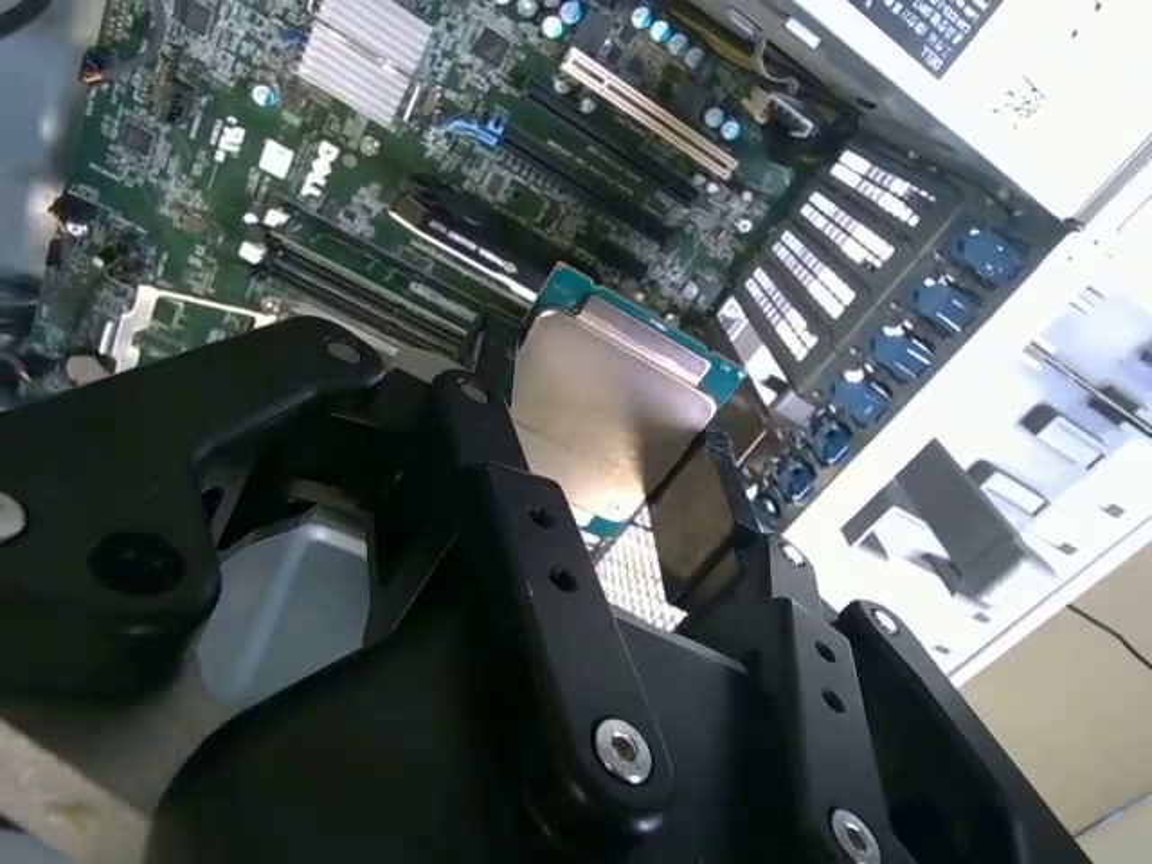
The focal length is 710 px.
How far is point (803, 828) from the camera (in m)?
0.07
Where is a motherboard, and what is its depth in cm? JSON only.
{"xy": [382, 166], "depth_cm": 31.8}
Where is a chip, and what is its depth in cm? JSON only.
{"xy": [490, 45], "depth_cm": 29.3}
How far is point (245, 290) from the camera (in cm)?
34.5
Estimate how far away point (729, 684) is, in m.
0.09
